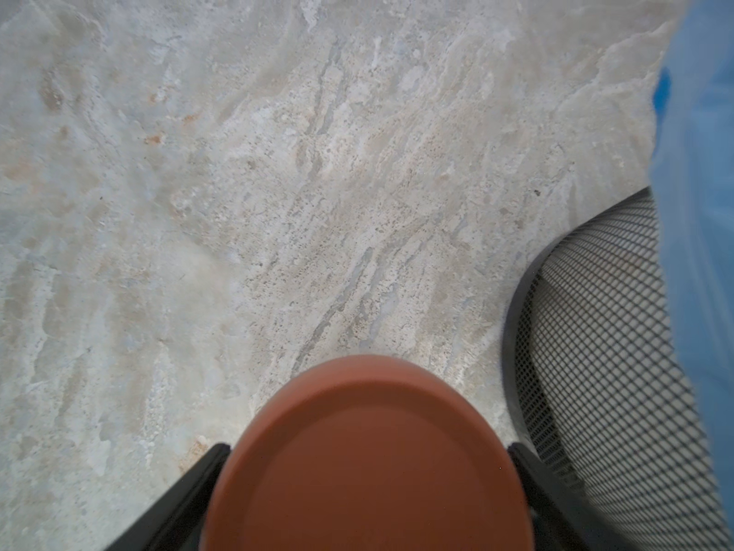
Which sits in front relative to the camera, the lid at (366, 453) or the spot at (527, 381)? I'd say the lid at (366, 453).
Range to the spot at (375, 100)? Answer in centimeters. I'd estimate 21.7 cm.
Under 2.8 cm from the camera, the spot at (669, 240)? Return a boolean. false
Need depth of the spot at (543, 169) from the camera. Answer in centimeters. Maybe 21.5 cm.
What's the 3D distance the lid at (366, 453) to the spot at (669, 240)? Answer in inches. About 3.1 in apart.
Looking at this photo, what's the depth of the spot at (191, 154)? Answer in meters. I'd estimate 0.204 m.
